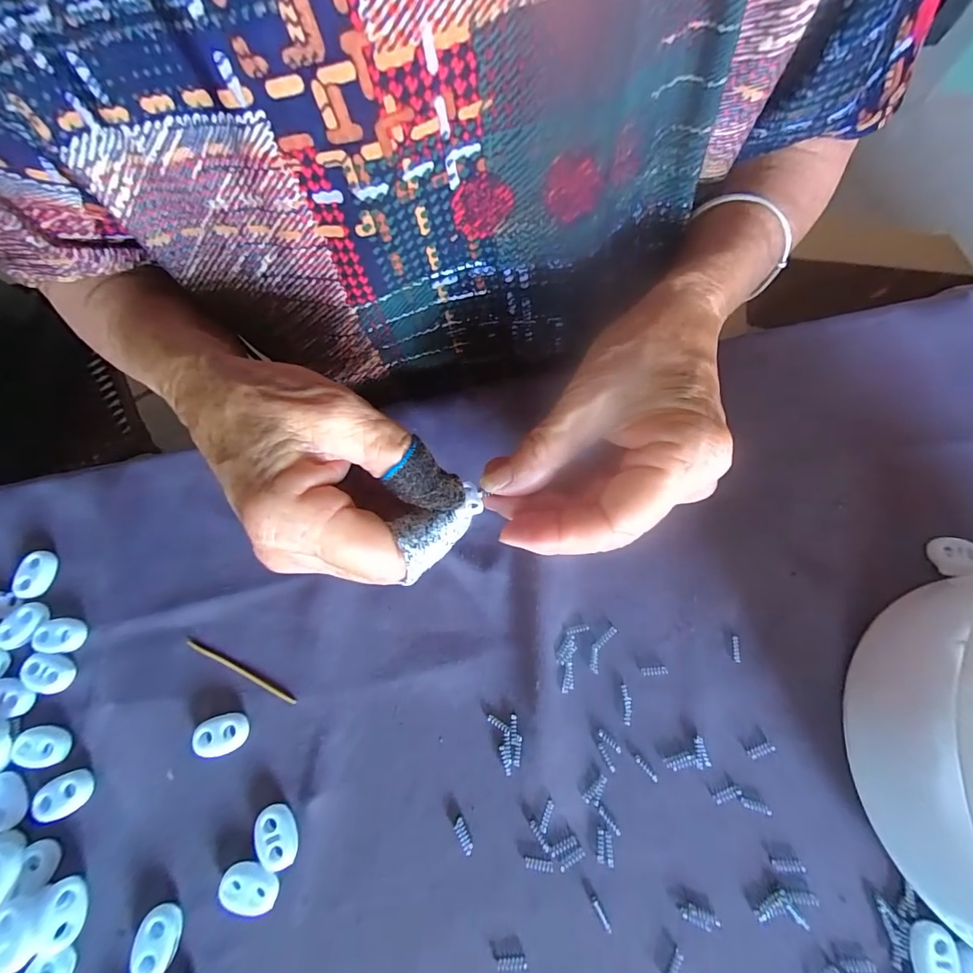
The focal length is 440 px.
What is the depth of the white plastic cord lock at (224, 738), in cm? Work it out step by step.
Edge pixels: (191, 746), (249, 726)
Actual size ≈ 2.7 cm
Size in the image = √((249 - 191)² + (746 - 726)²) = 61 px
Depth = focal length × actual size / size in the image = 440 × 2.7 / 61 = 19.5 cm
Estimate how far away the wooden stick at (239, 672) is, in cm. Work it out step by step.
Edge pixels: (187, 639), (296, 702)
Actual size ≈ 5.7 cm
Size in the image = √((296 - 187)² + (702 - 639)²) = 126 px
Depth = focal length × actual size / size in the image = 440 × 5.7 / 126 = 19.9 cm
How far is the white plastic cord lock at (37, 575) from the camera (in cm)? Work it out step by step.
Edge pixels: (35, 551), (35, 598)
Actual size ≈ 2.3 cm
Size in the image = 598 - 551 = 47 px
Depth = focal length × actual size / size in the image = 440 × 2.3 / 47 = 21.5 cm
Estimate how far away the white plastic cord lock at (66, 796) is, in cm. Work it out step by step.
Edge pixels: (31, 813), (94, 779)
Actual size ≈ 3.0 cm
Size in the image = √((94 - 31)² + (813 - 779)²) = 72 px
Depth = focal length × actual size / size in the image = 440 × 3.0 / 72 = 18.3 cm
